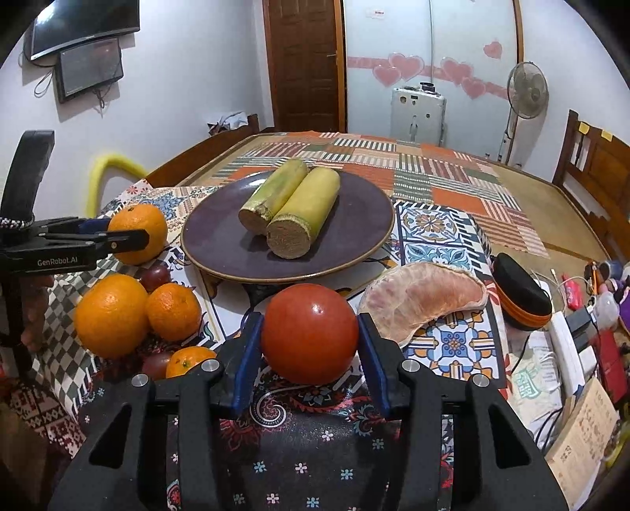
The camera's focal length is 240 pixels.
Am I right that the spot at pixel (166, 85) is closer to the camera than the red tomato at (309, 333), or not? Return a boolean. false
Okay, the spot at pixel (441, 235) versus the spot at pixel (113, 286): which one's closer to the camera? spot at pixel (113, 286)
For this image, is the dark plate at (221, 232) less than 500 mm away from the camera? Return a boolean. true
